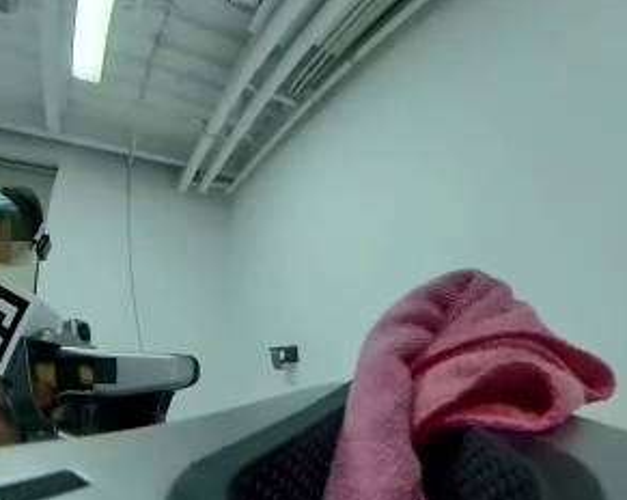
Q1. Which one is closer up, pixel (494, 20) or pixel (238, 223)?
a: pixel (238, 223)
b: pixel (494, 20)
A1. b

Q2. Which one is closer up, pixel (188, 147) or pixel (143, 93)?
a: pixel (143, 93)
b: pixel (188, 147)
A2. a

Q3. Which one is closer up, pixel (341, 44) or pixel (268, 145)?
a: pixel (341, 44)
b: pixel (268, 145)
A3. a

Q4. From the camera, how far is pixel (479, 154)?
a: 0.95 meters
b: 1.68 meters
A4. a

